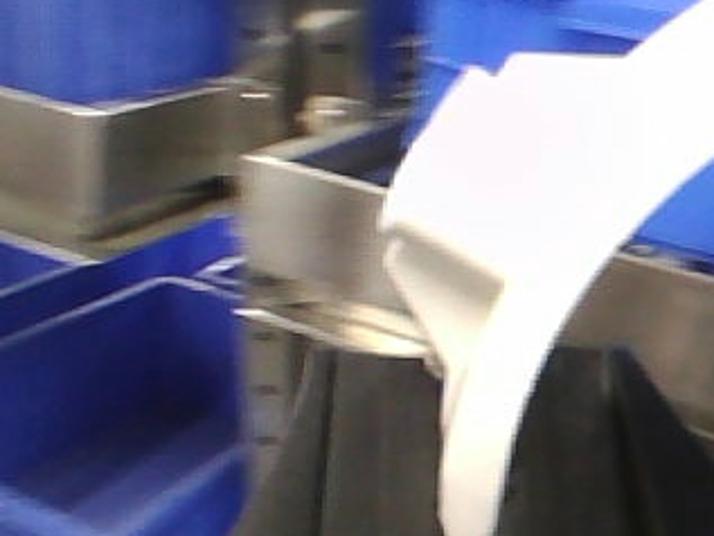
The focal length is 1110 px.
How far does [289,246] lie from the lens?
702mm

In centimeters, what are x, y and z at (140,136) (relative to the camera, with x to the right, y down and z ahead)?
(-14.7, -9.0, 77.8)

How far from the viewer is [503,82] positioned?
11.4 cm

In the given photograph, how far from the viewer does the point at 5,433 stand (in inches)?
49.83

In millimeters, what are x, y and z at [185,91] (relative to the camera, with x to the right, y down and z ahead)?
(-123, -127, 812)

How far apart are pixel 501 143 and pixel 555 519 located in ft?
0.119

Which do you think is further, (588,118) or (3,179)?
(3,179)

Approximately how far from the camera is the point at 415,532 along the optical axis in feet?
0.293

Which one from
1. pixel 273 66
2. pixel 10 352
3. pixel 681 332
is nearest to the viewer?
pixel 681 332

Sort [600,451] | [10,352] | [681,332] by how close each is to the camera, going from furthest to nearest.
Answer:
[10,352]
[681,332]
[600,451]

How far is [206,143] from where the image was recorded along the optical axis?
2.703 feet

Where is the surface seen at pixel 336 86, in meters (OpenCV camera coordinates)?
(-0.015, -0.132, 0.812)

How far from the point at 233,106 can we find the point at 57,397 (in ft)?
1.955

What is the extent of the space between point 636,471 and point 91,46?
0.713 meters

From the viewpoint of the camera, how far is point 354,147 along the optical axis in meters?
0.720

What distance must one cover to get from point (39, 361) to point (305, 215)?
67.4 centimetres

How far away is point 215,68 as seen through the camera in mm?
833

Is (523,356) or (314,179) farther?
(314,179)

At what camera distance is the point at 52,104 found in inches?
30.08

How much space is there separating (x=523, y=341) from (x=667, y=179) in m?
0.019

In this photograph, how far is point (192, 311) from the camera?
53.87 inches

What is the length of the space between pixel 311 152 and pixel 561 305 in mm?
603

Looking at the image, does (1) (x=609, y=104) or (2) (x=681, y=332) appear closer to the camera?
(1) (x=609, y=104)
